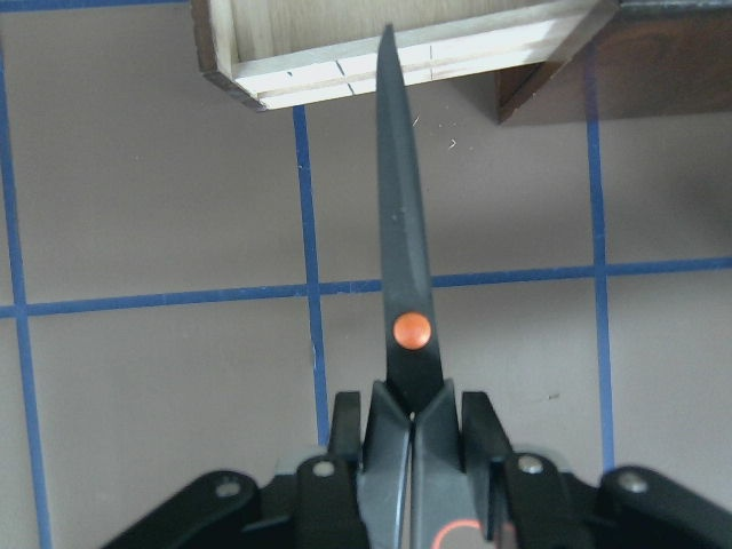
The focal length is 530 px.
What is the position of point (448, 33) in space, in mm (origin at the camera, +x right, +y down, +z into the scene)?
(39, -121, 267)

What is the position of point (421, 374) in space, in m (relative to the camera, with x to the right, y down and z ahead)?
(0.014, 0.029, 0.150)

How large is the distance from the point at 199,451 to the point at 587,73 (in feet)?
1.295

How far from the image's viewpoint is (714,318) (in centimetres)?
44.5

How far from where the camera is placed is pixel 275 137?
0.436 metres

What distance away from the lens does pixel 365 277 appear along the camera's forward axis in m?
0.437

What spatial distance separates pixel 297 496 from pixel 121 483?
399 millimetres

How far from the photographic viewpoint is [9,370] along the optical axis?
1.411 ft

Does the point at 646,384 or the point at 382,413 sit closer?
the point at 382,413

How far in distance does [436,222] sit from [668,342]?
0.220 metres

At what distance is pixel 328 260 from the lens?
43.6cm

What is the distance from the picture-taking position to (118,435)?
17.04 inches

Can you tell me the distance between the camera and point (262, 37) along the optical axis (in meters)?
0.318

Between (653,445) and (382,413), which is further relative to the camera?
(653,445)

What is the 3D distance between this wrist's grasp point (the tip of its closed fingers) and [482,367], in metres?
0.291

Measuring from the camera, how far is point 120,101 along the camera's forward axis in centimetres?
43.2

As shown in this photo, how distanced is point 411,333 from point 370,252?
0.291 meters

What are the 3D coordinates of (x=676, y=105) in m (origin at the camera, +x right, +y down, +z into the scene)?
(0.234, -0.128, 0.404)

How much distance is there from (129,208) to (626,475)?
1.376ft

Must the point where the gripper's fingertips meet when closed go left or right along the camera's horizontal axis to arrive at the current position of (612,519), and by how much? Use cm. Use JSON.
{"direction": "right", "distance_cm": 3.6}

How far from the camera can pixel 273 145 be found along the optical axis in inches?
17.14

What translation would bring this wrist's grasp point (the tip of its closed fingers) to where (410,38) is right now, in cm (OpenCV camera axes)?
(0.8, -17.9, 11.0)

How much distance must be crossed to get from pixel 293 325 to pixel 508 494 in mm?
343

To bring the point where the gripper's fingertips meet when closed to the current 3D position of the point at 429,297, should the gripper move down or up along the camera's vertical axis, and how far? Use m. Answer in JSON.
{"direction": "up", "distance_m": 0.051}
